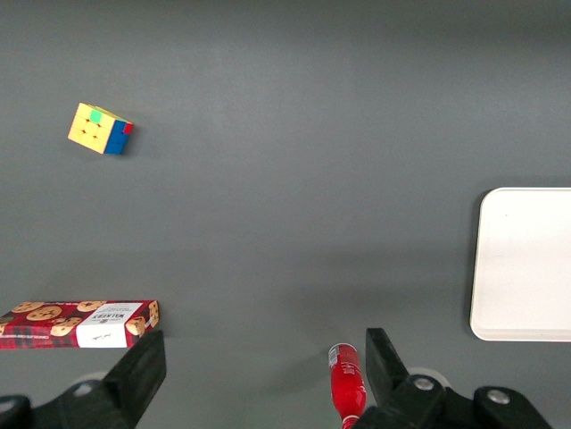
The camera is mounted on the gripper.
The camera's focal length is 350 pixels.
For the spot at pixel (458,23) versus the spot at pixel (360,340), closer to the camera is the spot at pixel (458,23).
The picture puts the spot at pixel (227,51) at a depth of 21.1 inches.
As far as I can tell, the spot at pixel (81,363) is 24.7 inches from the camera.
